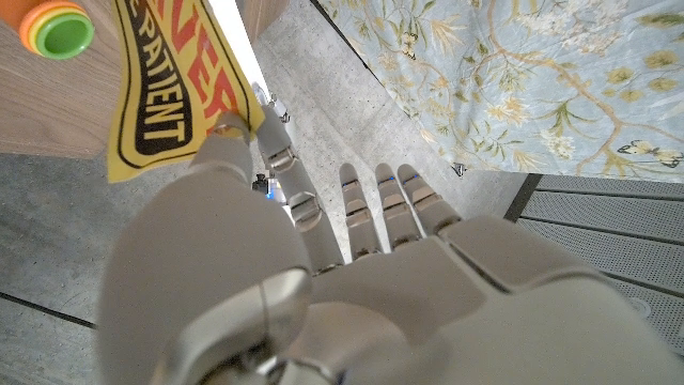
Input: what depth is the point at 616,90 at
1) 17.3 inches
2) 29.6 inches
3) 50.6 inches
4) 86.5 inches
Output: 1) 17.3 inches
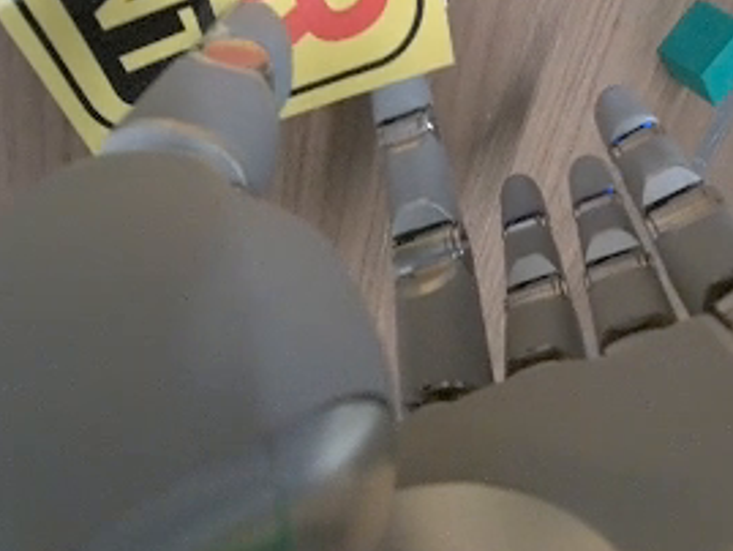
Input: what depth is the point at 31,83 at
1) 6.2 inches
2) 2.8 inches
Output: 1) 6.2 inches
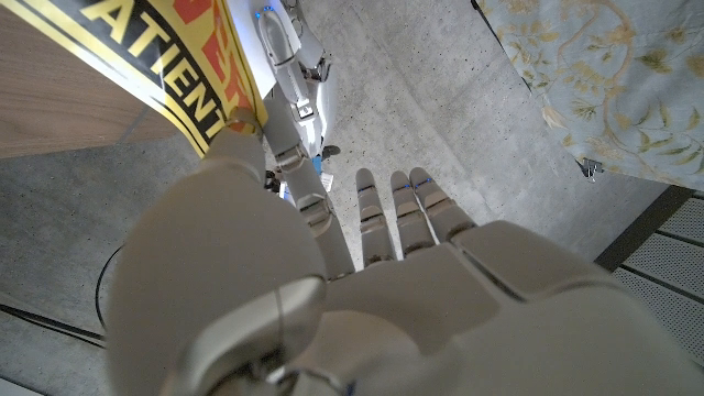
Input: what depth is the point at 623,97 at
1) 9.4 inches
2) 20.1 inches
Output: 2) 20.1 inches
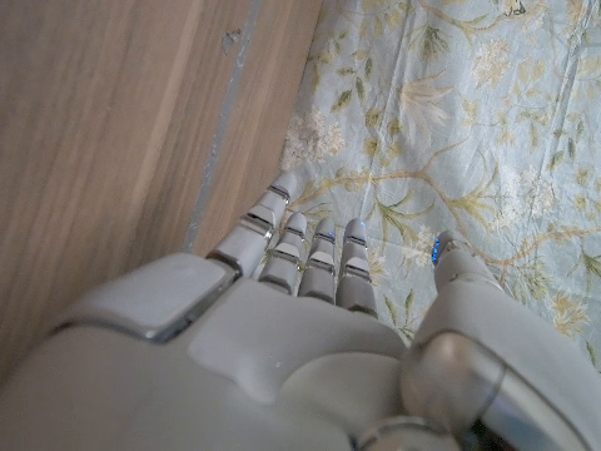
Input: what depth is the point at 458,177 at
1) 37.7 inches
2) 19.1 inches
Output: 2) 19.1 inches
